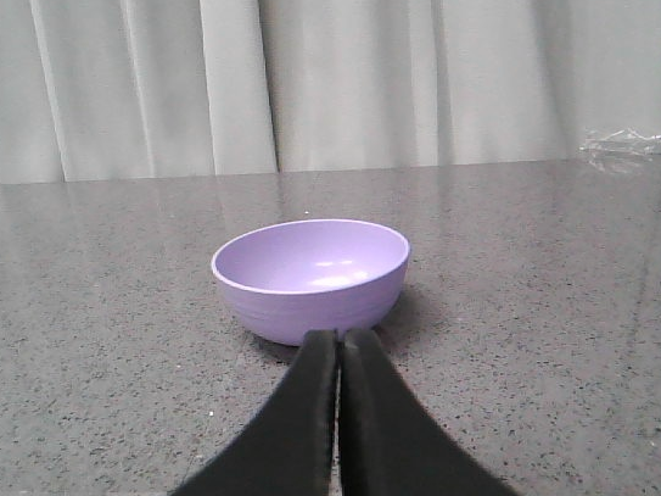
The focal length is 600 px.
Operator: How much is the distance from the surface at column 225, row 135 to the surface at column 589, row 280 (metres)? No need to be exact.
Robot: Approximately 0.57 m.
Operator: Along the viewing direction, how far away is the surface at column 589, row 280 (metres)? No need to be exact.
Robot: Approximately 0.47 m.
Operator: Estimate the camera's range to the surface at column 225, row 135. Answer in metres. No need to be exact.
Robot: Approximately 0.87 m.
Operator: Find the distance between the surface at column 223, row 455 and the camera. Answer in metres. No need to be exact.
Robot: Approximately 0.08 m.
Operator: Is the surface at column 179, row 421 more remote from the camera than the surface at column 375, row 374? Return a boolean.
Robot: True
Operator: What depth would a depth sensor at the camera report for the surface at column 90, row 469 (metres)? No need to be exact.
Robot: Approximately 0.31 m.
